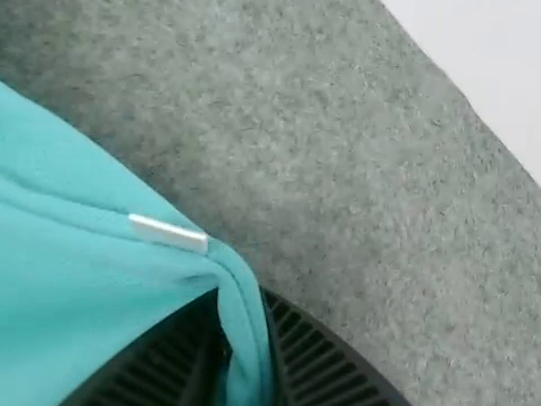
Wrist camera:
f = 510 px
Which is more close to camera, the point at x=509, y=87 or the point at x=194, y=164?
the point at x=194, y=164
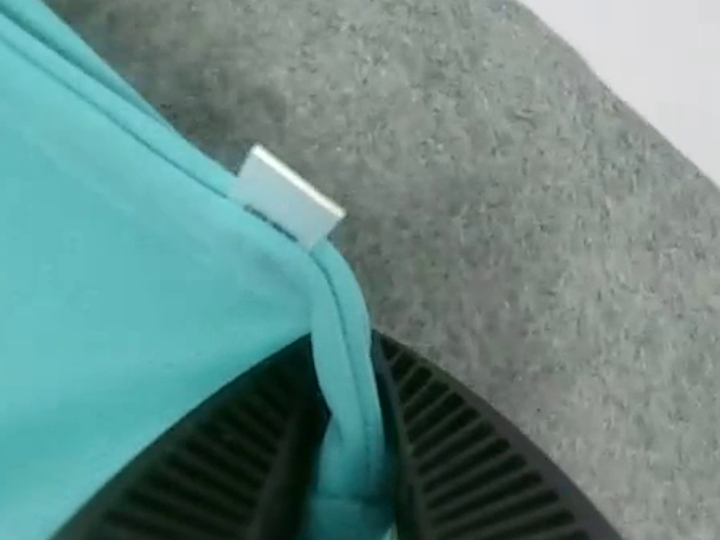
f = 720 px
Which is more close to camera, the point at x=701, y=270 or the point at x=194, y=128?
the point at x=194, y=128
